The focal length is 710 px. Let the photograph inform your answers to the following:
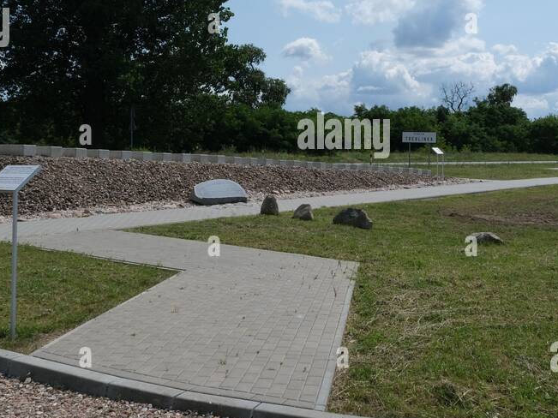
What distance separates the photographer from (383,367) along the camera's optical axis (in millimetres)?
5442

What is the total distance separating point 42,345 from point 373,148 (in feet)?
129

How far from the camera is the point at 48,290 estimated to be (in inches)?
323

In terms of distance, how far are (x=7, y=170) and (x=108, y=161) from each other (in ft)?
44.4

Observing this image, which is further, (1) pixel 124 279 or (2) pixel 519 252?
(2) pixel 519 252

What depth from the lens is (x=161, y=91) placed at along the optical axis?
27.6 m

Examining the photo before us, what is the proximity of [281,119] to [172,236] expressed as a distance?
28018mm

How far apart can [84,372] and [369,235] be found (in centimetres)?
788

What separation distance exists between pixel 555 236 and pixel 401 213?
171 inches

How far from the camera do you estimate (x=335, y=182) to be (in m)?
24.5

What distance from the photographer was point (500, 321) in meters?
6.52

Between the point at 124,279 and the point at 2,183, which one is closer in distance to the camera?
the point at 2,183

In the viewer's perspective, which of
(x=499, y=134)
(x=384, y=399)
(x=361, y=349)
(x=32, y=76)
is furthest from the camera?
(x=499, y=134)

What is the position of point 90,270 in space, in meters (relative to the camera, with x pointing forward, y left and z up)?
(9.41, 2.39, -0.77)

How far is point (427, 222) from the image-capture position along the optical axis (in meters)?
14.8

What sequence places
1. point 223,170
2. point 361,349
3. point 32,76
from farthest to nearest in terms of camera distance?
point 32,76
point 223,170
point 361,349

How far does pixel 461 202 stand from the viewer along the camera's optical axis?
19303mm

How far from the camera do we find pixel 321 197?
2140cm

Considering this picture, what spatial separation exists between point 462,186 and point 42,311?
67.2 feet

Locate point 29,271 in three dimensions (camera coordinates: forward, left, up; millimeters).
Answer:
(9341, 3123, -773)

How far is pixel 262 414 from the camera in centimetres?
461

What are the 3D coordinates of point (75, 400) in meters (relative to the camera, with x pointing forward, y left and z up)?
(5.16, 1.40, -1.33)

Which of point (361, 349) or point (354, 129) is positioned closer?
point (361, 349)
